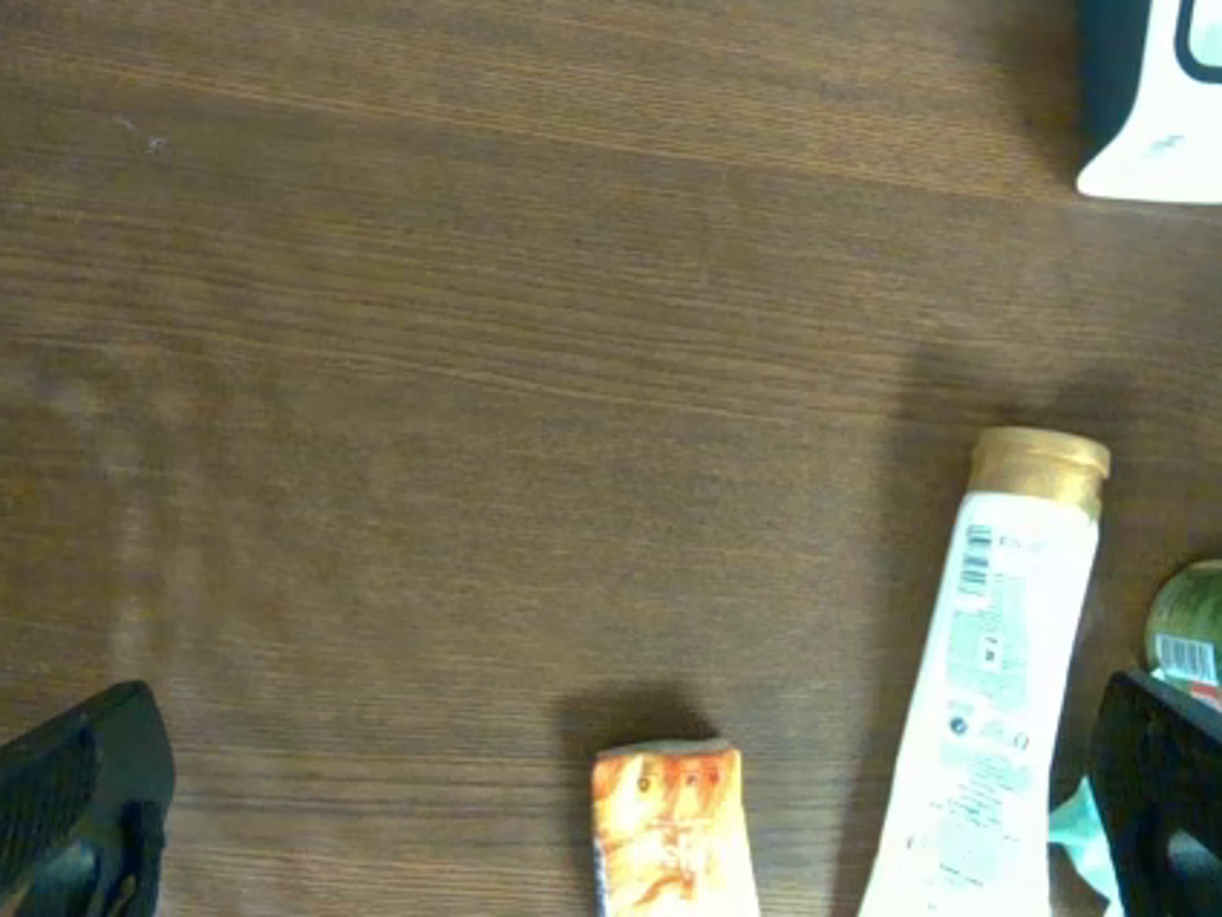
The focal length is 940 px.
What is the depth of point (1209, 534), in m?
0.39
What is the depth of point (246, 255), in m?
0.37
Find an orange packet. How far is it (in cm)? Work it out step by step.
Location: (675, 872)
Edge pixels: (594, 834), (744, 827)
Size in the image = √((744 − 594)² + (834 − 827)²) = 150 px
Real size ≈ 5.3 cm
Distance from the camera = focal length × real size / size in the image = 940 × 5.3 / 150 = 33.2 cm
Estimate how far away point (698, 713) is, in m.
0.36
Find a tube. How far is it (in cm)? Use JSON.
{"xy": [969, 788], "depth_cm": 33.8}
